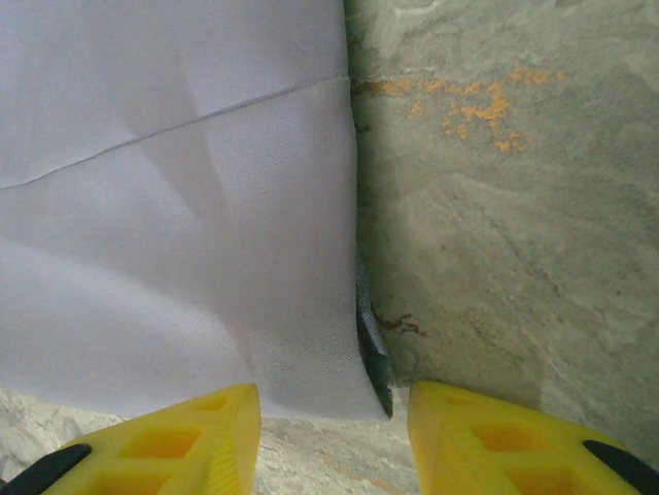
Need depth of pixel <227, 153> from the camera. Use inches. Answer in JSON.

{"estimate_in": 4.2}

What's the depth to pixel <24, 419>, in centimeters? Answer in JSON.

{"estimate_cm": 26.5}

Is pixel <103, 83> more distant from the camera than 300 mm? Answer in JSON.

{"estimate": false}

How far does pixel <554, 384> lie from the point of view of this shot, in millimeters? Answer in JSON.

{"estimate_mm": 75}

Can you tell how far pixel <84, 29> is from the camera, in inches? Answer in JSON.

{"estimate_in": 5.2}

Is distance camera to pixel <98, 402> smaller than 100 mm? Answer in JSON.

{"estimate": false}

